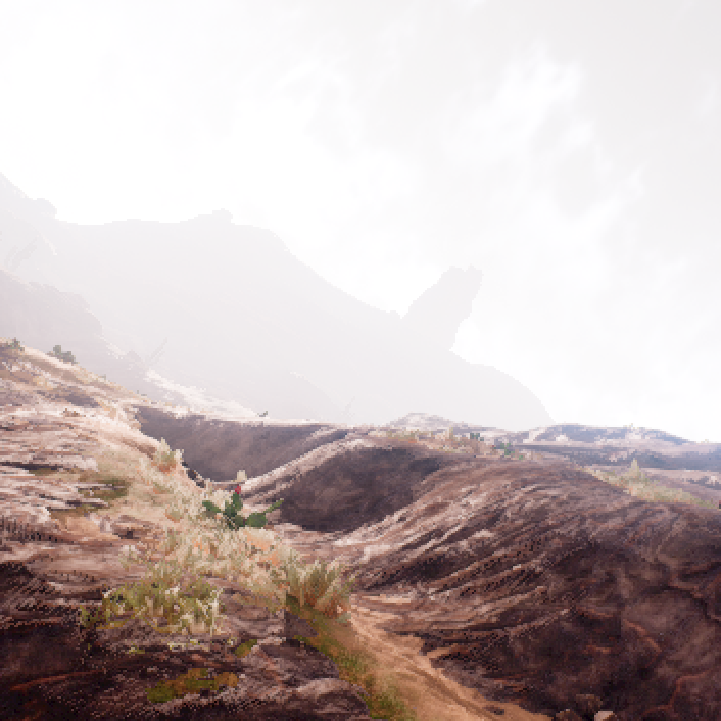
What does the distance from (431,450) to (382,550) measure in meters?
4.99

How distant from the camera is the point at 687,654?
5266 millimetres

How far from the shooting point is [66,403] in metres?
20.7

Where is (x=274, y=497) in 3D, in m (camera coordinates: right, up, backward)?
(-1.55, -2.32, -11.64)

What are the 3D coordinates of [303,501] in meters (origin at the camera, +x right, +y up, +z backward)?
(-1.02, -2.32, -11.33)

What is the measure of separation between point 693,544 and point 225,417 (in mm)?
18297

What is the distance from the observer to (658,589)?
19.2 feet

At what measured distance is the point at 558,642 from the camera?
5.41 metres

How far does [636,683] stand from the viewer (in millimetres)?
5051

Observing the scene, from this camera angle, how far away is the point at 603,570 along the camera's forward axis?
617 cm

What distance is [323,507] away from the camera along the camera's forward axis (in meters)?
11.1

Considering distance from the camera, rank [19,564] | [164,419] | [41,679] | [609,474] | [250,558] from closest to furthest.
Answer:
[41,679], [19,564], [250,558], [609,474], [164,419]

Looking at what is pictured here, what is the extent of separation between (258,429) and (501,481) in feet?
41.7

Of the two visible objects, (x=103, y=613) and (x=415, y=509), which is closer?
(x=103, y=613)

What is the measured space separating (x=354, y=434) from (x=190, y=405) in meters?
60.4

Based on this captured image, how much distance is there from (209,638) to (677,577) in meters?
4.24

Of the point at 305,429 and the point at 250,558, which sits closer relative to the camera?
the point at 250,558

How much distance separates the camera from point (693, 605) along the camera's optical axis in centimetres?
565

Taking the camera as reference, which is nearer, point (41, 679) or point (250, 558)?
point (41, 679)

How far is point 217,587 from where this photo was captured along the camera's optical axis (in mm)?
4089

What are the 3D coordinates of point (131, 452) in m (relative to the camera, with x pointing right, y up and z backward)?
(-2.42, -0.93, -6.85)

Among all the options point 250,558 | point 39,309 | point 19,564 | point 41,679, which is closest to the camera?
point 41,679

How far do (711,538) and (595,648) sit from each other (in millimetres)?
1860
